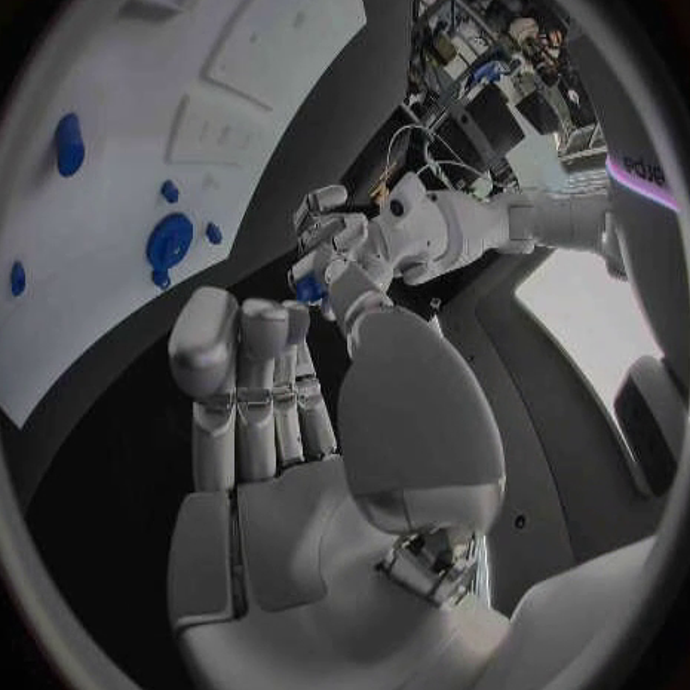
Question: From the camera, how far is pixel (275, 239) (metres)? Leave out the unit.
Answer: 0.502

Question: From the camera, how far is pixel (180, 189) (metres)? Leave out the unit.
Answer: 0.134

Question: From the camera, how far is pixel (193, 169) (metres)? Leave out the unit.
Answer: 0.133

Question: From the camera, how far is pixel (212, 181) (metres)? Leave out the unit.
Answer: 0.170

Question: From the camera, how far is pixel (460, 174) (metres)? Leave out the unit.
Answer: 0.903

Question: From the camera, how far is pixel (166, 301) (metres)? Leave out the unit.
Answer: 0.231

